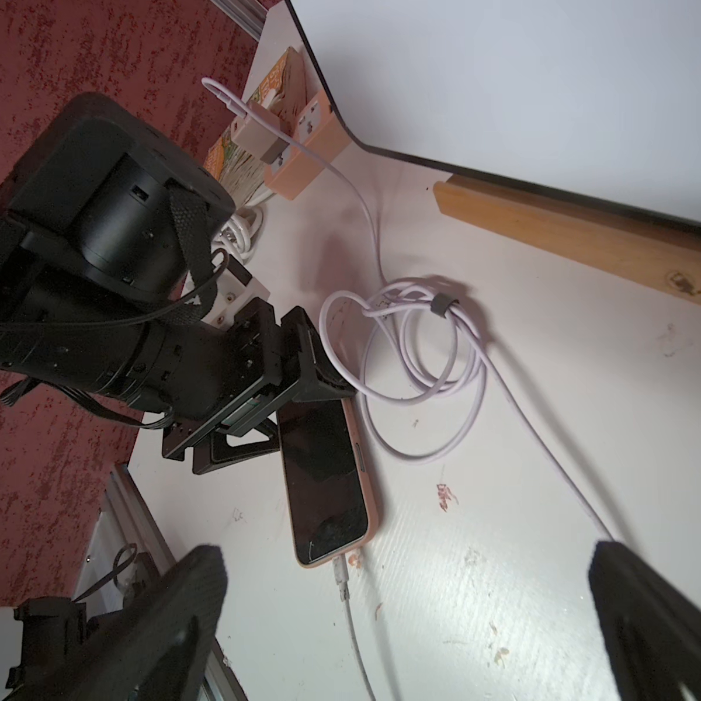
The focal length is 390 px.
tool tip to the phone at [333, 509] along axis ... 0.148 m
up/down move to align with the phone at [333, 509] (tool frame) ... Down: 0.146 m
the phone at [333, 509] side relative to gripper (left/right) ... Left
